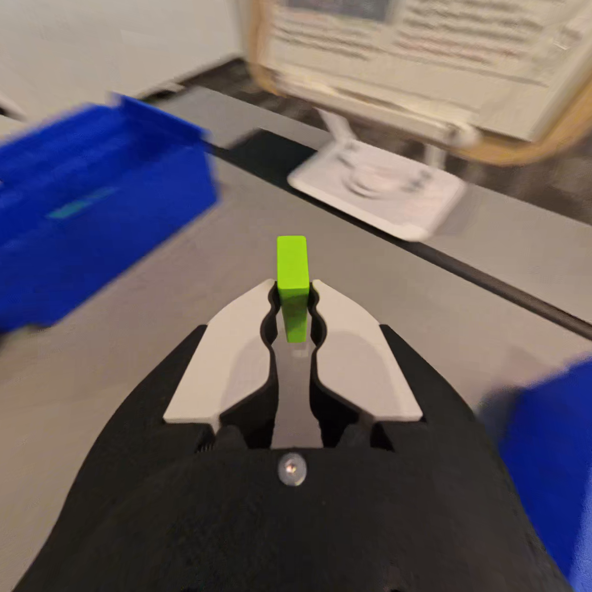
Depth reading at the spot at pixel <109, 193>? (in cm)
25.3 cm
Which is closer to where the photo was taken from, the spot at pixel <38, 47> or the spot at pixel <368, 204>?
the spot at pixel <368, 204>
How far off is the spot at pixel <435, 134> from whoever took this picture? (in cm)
20.7 cm
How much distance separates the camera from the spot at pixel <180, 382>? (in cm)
7.3 cm
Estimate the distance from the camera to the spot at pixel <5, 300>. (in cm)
23.5 cm
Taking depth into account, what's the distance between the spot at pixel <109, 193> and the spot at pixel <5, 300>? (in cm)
13.9 cm
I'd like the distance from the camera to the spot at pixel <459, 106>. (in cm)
20.2 cm
